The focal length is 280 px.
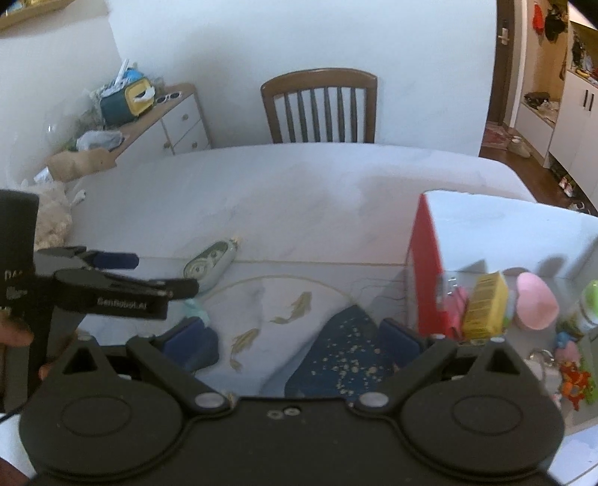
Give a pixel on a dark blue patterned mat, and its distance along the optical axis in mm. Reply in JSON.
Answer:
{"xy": [336, 359], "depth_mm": 250}

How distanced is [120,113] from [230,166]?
2.235ft

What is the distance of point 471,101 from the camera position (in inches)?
34.27

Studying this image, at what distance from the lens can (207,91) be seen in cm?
102.9

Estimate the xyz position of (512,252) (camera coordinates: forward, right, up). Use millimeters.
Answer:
(246, 252, 4)

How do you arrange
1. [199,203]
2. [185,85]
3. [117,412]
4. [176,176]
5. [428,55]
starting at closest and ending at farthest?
[117,412]
[199,203]
[176,176]
[428,55]
[185,85]

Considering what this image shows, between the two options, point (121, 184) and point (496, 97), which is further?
point (496, 97)

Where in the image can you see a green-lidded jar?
(587, 306)

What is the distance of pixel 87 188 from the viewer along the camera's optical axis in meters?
0.59

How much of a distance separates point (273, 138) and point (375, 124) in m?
0.45

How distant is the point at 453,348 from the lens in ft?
0.25

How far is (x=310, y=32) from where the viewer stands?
0.80m

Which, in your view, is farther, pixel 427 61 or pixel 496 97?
pixel 496 97

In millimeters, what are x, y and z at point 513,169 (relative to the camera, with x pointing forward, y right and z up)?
(1644, 1782, 699)

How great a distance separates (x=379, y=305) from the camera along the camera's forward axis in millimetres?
281

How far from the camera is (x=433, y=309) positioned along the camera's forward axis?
173 mm

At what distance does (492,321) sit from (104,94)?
123.0 cm

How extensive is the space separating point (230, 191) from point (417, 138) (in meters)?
1.00

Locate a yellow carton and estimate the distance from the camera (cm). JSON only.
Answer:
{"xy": [486, 305], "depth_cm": 21.6}

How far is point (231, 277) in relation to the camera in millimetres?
333
